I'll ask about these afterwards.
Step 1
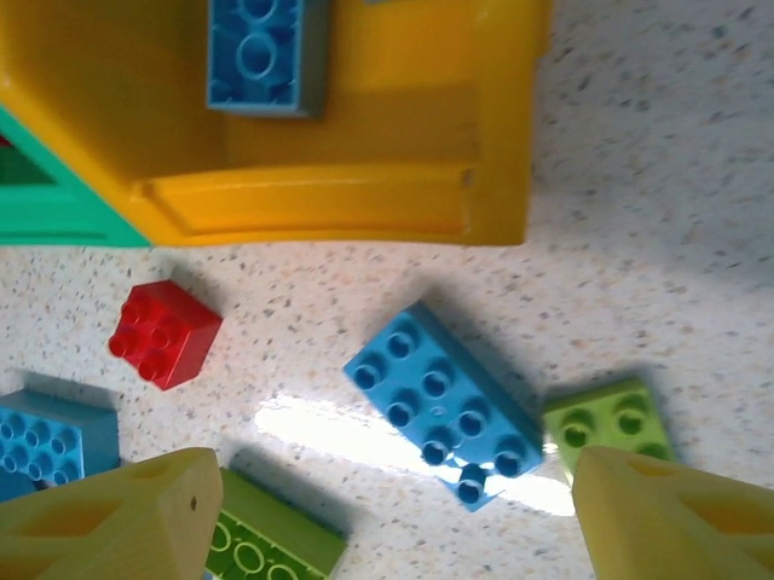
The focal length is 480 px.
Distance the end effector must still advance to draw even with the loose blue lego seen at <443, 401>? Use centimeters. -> 5.2 cm
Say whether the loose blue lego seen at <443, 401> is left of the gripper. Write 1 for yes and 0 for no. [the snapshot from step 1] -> 0
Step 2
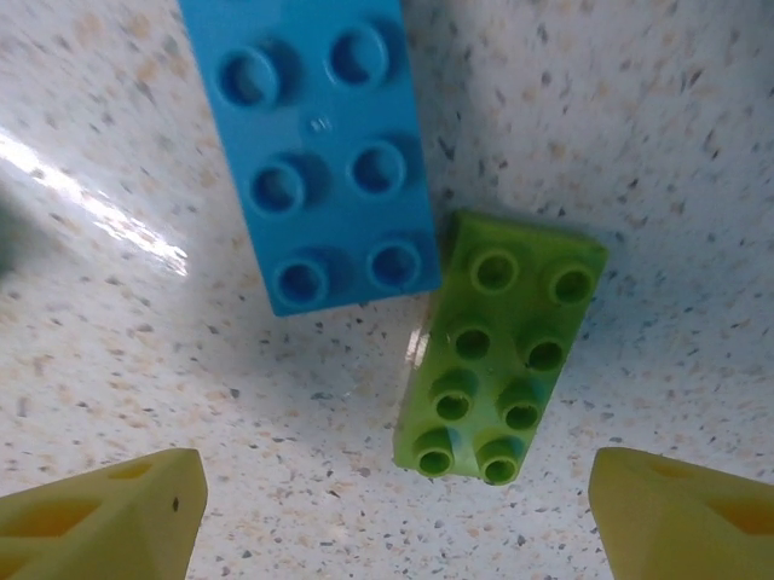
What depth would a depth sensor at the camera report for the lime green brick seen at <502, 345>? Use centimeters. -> 10.2 cm
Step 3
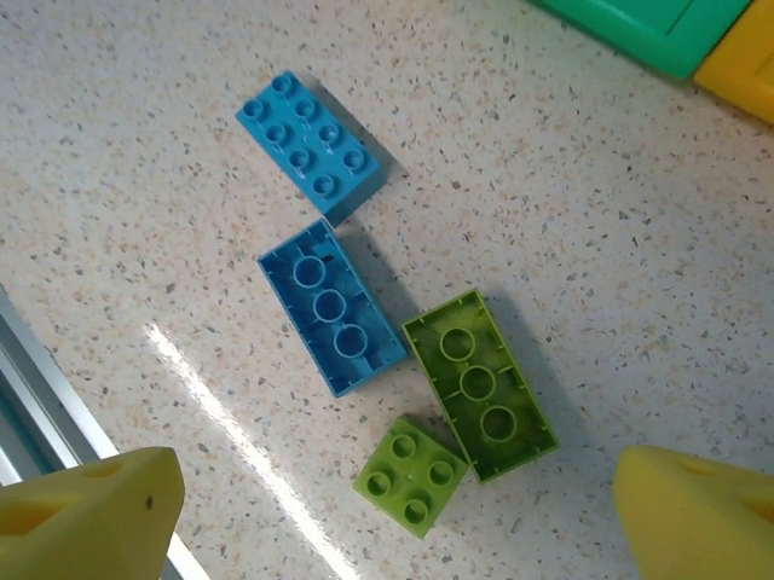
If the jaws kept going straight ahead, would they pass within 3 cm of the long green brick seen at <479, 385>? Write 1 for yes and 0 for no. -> 0
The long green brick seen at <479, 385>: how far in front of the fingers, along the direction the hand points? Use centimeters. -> 7.7 cm
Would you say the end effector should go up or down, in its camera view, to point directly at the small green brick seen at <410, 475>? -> Down
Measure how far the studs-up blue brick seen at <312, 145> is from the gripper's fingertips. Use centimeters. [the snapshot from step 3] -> 14.8 cm
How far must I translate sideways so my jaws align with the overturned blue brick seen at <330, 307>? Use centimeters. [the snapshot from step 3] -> 2.5 cm to the left
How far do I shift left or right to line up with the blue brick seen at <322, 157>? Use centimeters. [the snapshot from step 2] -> 1.2 cm to the left
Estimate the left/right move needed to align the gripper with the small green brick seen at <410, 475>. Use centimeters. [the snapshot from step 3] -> 0.6 cm to the right
